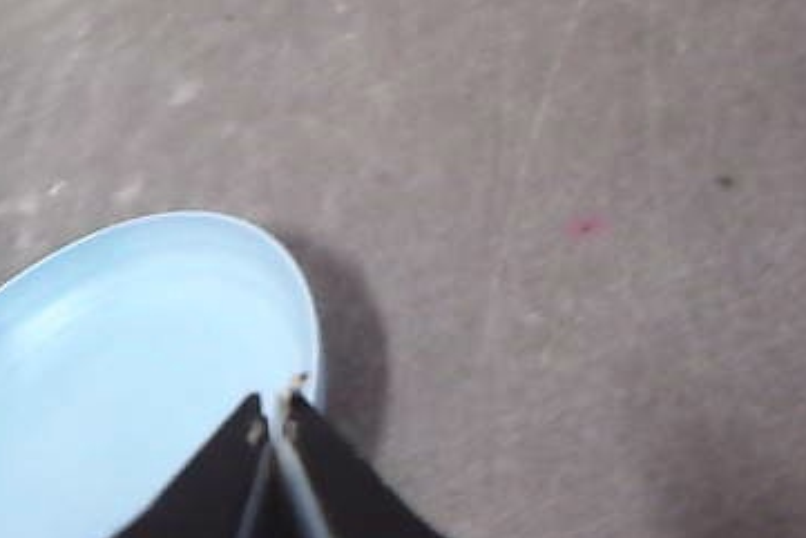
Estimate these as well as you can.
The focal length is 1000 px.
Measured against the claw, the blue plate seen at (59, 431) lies left.
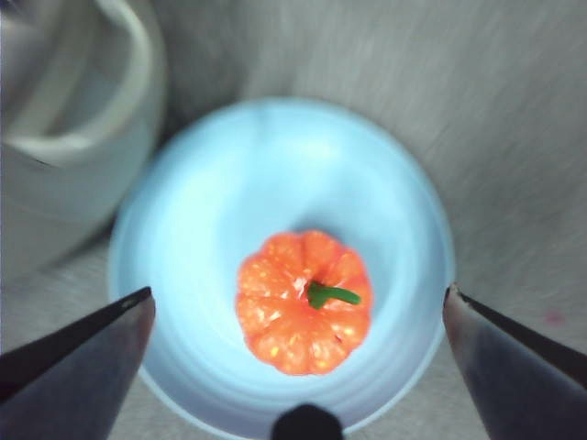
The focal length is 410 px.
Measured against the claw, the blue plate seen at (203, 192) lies left.
